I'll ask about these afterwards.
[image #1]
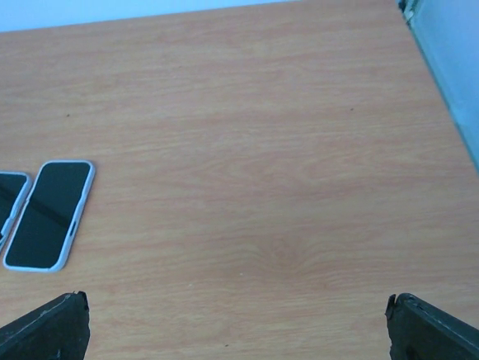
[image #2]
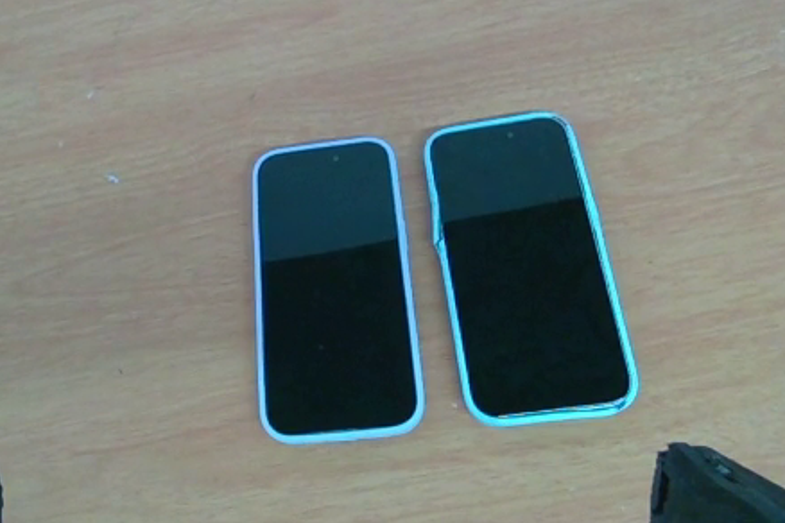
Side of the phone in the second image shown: right.
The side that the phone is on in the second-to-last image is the left.
